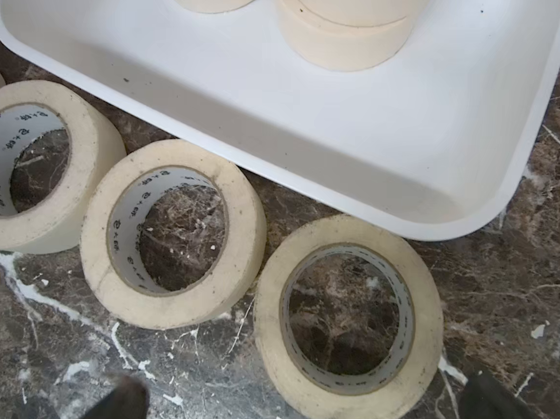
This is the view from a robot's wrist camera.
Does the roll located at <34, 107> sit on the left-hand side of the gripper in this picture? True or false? True.
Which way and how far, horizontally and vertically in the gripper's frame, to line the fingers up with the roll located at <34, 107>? Left by 203 mm / up by 42 mm.
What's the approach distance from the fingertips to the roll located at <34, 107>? About 182 mm.
